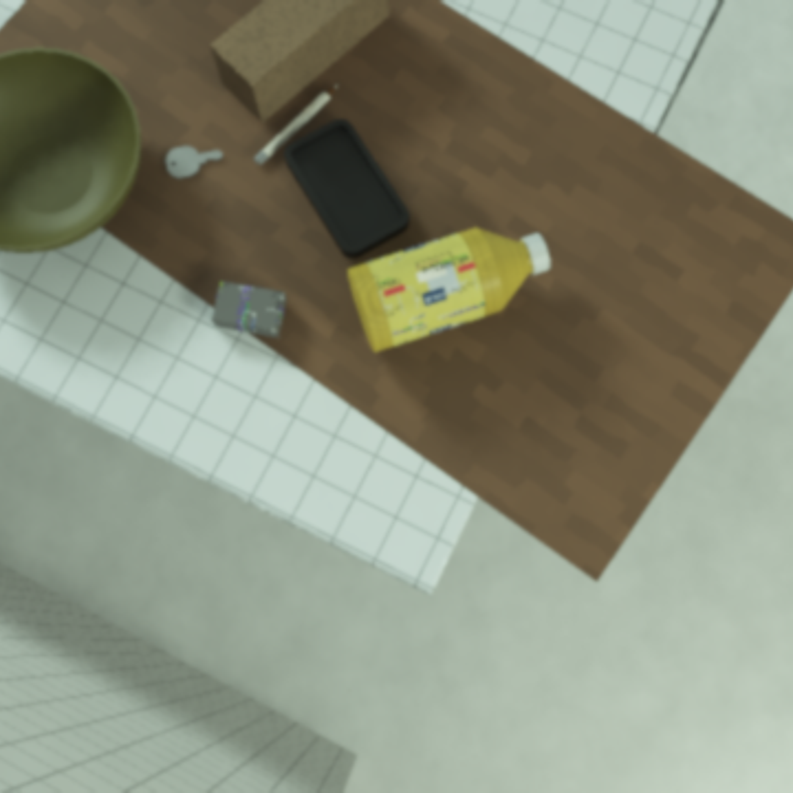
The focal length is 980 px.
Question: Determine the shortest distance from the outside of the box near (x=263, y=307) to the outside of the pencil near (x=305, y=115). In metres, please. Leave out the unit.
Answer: 0.11

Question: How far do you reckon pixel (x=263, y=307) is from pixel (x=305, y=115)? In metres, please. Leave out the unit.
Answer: 0.18

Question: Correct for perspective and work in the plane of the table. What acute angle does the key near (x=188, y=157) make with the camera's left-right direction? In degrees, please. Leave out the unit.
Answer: 12

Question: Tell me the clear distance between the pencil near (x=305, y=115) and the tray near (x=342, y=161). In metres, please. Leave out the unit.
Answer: 0.01

